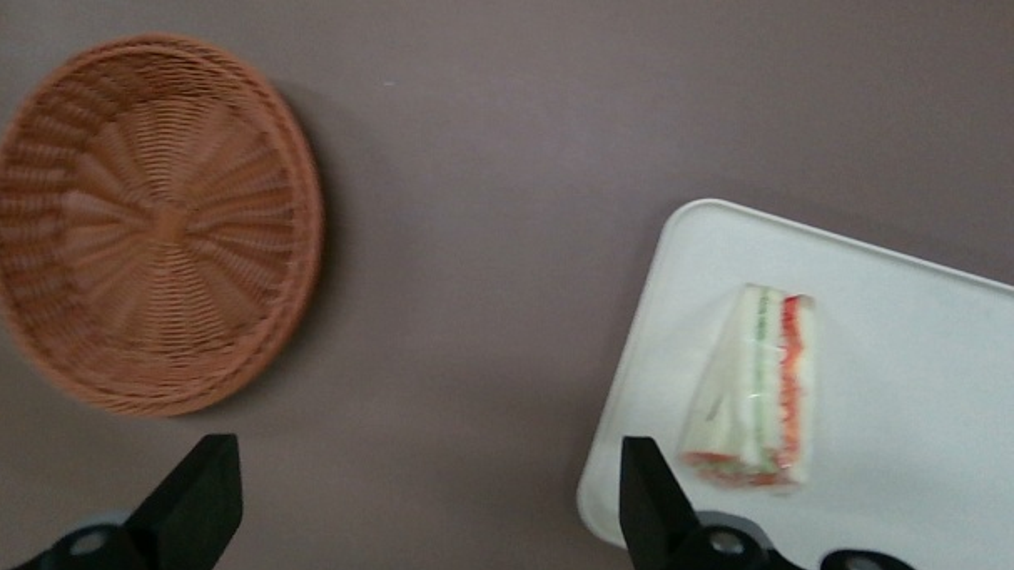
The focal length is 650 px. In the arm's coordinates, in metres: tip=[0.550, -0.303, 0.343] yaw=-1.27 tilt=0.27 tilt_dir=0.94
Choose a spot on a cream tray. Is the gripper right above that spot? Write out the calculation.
Cream tray: pixel (931, 330)
Where the gripper would land: (537, 324)
Gap right in the picture: about 0.274 m
Gap up in the picture: about -0.003 m
Picture right, in the arm's axes = (cos(yaw), sin(yaw)) = (cos(-1.27), sin(-1.27)) = (0.296, -0.955)
Picture up, in the arm's axes = (-sin(yaw), cos(yaw)) = (0.955, 0.296)
Move = gap right * picture right + gap up * picture up = 0.274 * (0.296, -0.955) + (-0.003) * (0.955, 0.296) = (0.078, -0.263) m
New position = tip + move = (0.550, -0.303) + (0.078, -0.263) = (0.628, -0.566) m
Length of the move = sqrt(0.078^2 + (-0.263)^2) = 0.274 m
Lined up (within 0.02 m)? 0.274 >= 0.02, so no
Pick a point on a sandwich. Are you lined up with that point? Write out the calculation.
Sandwich: pixel (759, 386)
Where the gripper would land: (537, 324)
Gap right in the picture: about 0.156 m
Gap up in the picture: about -0.042 m
Picture right, in the arm's axes = (cos(yaw), sin(yaw)) = (cos(-1.27), sin(-1.27)) = (0.296, -0.955)
Picture up, in the arm's axes = (-sin(yaw), cos(yaw)) = (0.955, 0.296)
Move = gap right * picture right + gap up * picture up = 0.156 * (0.296, -0.955) + (-0.042) * (0.955, 0.296) = (0.006, -0.161) m
New position = tip + move = (0.550, -0.303) + (0.006, -0.161) = (0.556, -0.464) m
Length of the move = sqrt(0.006^2 + (-0.161)^2) = 0.161 m
Lined up (within 0.02 m)? 0.161 >= 0.02, so no
